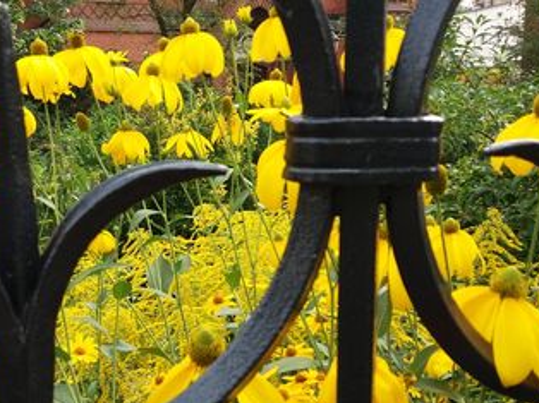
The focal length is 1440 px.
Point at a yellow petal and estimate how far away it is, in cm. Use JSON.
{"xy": [512, 343], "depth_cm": 77.6}
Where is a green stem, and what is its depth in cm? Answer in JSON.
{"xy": [536, 227], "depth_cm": 104.9}
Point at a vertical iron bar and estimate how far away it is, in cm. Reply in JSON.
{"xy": [357, 318], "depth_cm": 73.1}
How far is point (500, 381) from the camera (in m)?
0.781
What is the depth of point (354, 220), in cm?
72.3
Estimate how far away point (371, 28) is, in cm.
70.9
